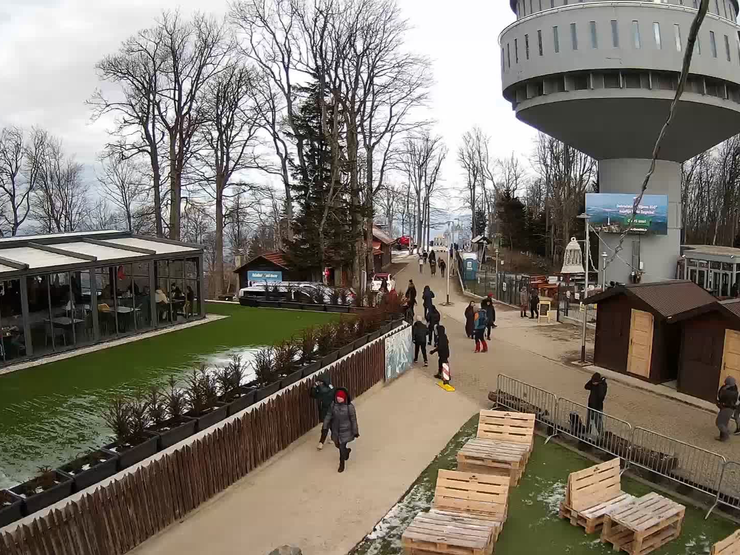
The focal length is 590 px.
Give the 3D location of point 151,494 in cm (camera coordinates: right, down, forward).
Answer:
(-326, 325, 888)

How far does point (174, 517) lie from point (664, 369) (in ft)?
46.6

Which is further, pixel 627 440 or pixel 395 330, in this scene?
pixel 395 330

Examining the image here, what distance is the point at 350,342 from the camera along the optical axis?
1808 centimetres

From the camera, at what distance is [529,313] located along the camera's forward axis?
98.0 ft

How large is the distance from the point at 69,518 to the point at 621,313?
628 inches

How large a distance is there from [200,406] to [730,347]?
13.0 meters

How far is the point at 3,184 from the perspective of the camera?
1848 inches

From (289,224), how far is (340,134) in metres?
6.27

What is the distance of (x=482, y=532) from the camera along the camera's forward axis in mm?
8066

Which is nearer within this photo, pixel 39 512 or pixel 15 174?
pixel 39 512

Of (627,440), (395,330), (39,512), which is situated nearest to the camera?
(39,512)

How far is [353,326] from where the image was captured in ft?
62.4

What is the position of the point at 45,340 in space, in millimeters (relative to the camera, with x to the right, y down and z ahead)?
(-9288, 1807, 17096)

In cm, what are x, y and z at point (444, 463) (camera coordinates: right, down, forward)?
(148, 371, 1173)

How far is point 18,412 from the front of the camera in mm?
12339

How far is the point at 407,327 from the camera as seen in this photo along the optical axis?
2006cm

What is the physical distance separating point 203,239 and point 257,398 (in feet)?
224

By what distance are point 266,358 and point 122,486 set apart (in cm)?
651

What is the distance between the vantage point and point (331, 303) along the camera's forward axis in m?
26.2

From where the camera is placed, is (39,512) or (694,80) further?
(694,80)

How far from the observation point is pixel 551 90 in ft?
108

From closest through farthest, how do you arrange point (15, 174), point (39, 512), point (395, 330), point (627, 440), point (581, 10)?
point (39, 512) → point (627, 440) → point (395, 330) → point (581, 10) → point (15, 174)
